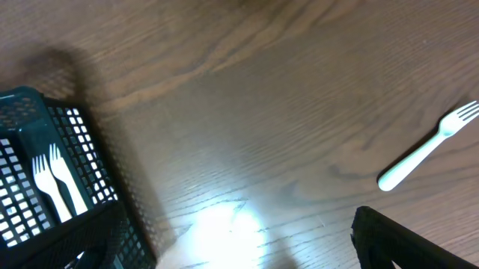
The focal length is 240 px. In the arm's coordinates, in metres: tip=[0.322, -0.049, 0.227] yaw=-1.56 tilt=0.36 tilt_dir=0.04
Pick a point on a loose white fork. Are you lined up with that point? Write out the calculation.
Loose white fork: pixel (426, 146)
Spot straight below the gripper: (240, 147)
Gap right in the picture ≈ 0.251 m
Gap up in the picture ≈ 0.005 m
Picture right, in the arm's axes = (cos(yaw), sin(yaw)) = (cos(-1.56), sin(-1.56)) = (0.011, -1.000)
Picture up, in the arm's axes = (-sin(yaw), cos(yaw)) = (1.000, 0.011)
Move = gap right × picture right + gap up × picture up = 0.251 × (0.011, -1.000) + 0.005 × (1.000, 0.011) = (0.008, -0.251) m
Goal = tip + move = (0.322, -0.049) + (0.008, -0.251) = (0.330, -0.300) m
Distance to move = √(0.008² + (-0.251)²) = 0.251 m
Lined up (within 0.02 m)? 0.251 ≥ 0.02, so no
